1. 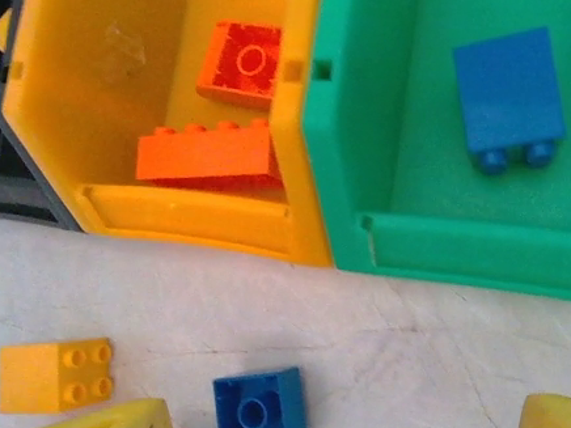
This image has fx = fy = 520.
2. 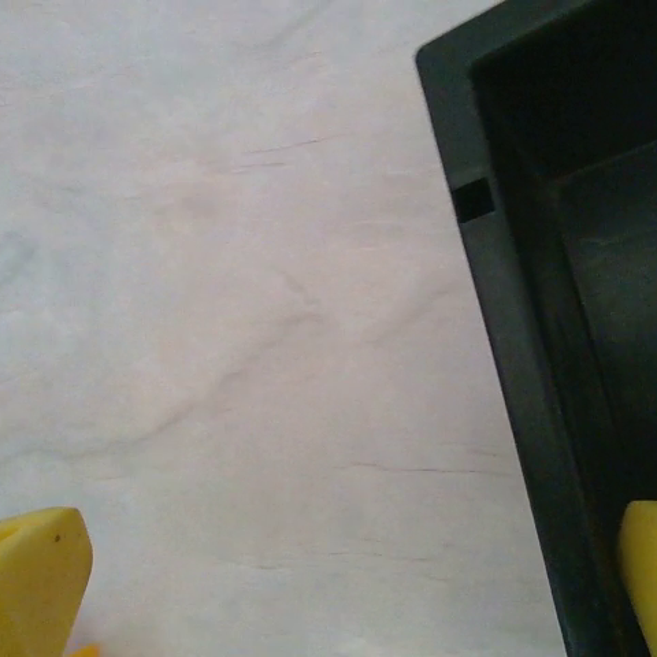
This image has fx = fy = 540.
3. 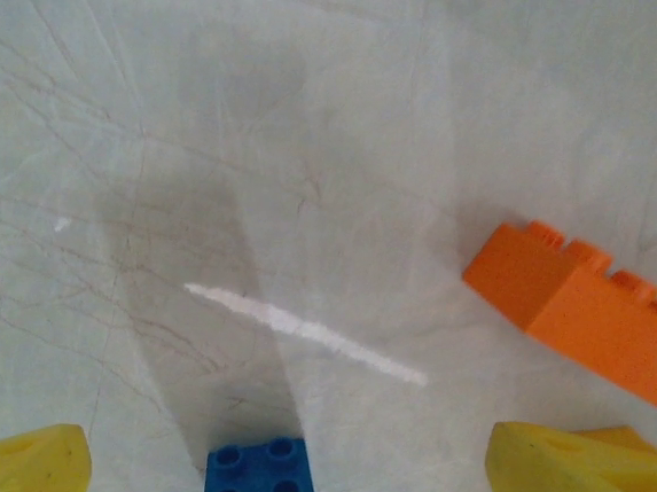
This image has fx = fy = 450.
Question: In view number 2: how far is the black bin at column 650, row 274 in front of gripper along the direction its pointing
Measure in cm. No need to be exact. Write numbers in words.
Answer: Eight centimetres

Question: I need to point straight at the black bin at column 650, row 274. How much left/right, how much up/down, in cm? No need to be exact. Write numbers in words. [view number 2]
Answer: Right by nine centimetres / up by two centimetres

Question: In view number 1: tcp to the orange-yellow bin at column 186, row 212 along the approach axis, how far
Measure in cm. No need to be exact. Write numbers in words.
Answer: Twelve centimetres

